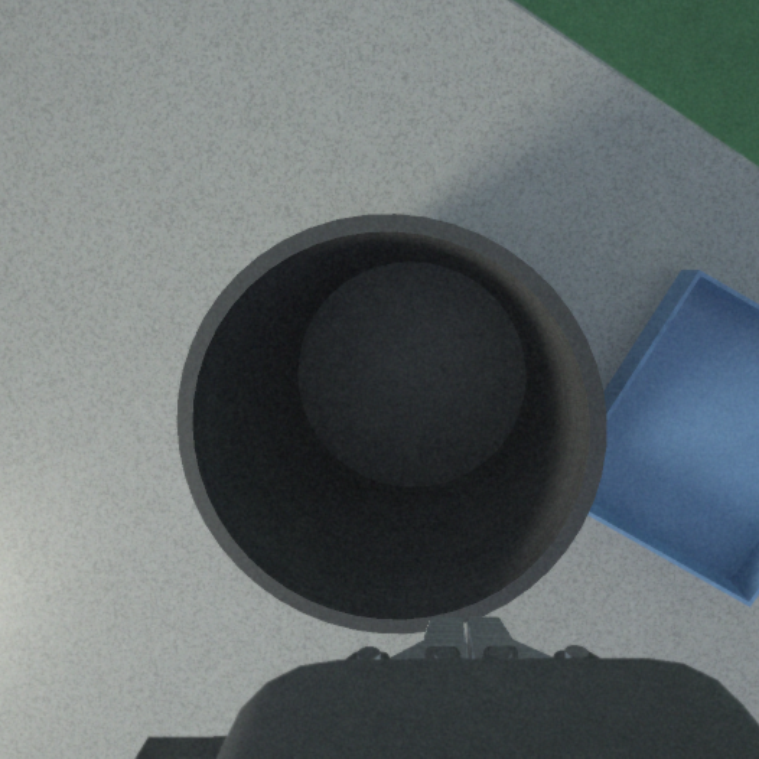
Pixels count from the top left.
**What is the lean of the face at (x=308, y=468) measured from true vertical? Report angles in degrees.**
roughly 8 degrees

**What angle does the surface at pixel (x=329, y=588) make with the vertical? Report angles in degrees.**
roughly 0 degrees

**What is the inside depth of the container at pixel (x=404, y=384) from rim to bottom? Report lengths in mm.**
roughly 96 mm

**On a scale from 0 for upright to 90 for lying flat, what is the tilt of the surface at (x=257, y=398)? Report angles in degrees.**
roughly 5 degrees

